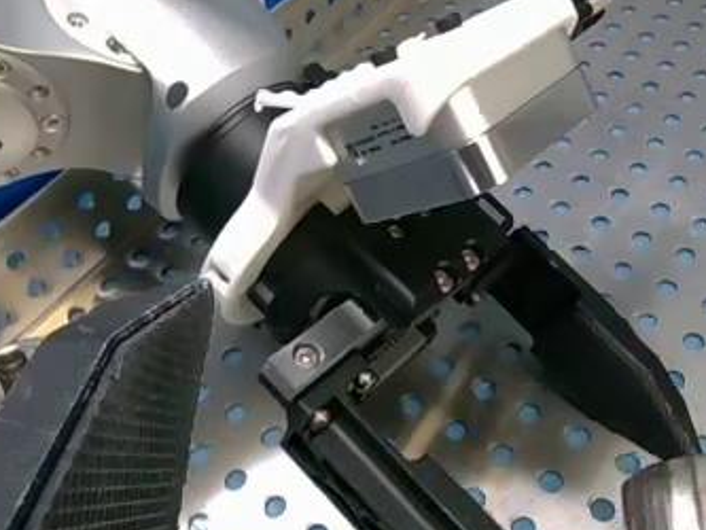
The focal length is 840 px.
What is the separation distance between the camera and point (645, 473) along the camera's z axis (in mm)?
190

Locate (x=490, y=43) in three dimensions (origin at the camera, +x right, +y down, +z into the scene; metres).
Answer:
(0.026, -0.041, 0.151)

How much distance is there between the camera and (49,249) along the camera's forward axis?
27.1 centimetres

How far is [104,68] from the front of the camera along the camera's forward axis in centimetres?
19.6

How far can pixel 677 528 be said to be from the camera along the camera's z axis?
6.98 inches

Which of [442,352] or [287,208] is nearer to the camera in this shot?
[287,208]

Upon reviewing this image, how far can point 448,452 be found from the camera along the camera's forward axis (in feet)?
0.748

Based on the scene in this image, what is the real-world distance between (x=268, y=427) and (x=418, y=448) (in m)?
0.042

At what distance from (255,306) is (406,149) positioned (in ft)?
0.214

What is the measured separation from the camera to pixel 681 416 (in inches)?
8.13

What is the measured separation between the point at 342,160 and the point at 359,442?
63mm

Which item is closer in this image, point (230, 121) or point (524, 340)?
point (230, 121)

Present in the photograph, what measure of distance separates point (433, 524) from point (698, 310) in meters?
0.109

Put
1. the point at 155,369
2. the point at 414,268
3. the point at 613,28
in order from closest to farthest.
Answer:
1. the point at 155,369
2. the point at 414,268
3. the point at 613,28

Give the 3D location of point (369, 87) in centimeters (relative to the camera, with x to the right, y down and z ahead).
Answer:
(0.3, -3.3, 15.5)

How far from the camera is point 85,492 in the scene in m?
0.067

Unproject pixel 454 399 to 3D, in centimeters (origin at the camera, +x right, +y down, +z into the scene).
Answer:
(2.9, 3.8, 23.8)

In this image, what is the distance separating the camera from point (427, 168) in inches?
6.22

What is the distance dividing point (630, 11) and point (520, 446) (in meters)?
0.208

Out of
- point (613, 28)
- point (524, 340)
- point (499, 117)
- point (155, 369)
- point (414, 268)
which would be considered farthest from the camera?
point (613, 28)

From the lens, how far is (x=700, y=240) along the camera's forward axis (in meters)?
0.252
